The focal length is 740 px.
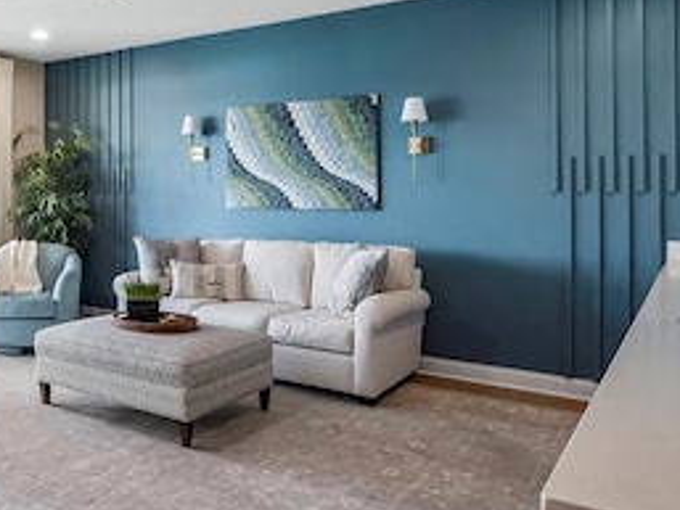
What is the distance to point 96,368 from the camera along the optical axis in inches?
140

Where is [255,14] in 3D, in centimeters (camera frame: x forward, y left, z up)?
(525, 63, 172)

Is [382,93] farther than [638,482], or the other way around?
[382,93]

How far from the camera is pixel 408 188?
203 inches

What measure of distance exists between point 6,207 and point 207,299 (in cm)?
242

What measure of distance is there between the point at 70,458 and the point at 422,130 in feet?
10.3

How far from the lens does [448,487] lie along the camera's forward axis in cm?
314

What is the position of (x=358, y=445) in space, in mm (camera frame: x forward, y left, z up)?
(3573, -57, -891)

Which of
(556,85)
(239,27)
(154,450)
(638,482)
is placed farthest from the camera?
(239,27)

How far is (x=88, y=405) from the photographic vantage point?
3.86 meters

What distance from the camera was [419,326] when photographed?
16.1 feet

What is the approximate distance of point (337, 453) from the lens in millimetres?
3440

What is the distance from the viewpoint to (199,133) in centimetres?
589

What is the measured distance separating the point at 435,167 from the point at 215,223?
1820 millimetres

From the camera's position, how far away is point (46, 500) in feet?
8.77

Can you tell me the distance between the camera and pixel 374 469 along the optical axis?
3.28 meters

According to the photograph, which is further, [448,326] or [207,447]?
[448,326]

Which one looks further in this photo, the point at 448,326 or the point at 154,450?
the point at 448,326

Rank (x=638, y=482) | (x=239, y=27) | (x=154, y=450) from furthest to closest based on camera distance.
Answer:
(x=239, y=27) → (x=154, y=450) → (x=638, y=482)

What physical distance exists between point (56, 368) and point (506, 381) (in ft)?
9.06

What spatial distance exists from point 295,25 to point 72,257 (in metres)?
2.42

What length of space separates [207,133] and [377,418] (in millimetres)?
2912

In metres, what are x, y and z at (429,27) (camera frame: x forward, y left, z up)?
(5.03, -0.53, 1.48)
